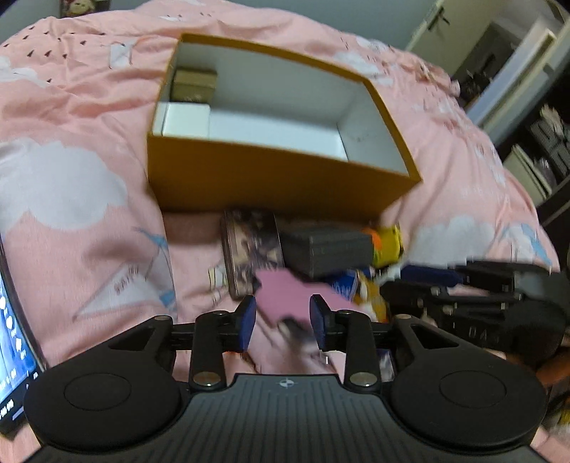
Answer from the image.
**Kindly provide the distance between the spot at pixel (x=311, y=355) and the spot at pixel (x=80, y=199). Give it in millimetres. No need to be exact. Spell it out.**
one hundred ninety-nine millimetres

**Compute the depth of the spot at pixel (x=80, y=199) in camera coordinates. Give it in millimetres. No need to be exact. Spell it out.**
one hundred forty-one millimetres

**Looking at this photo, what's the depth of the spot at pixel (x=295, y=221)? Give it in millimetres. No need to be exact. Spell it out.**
three hundred twenty-five millimetres

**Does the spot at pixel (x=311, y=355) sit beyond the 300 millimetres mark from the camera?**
no

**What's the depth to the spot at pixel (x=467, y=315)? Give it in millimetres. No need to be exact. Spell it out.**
one hundred twenty-nine millimetres

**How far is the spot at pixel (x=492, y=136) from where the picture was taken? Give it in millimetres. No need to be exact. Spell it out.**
one thousand six hundred ten millimetres

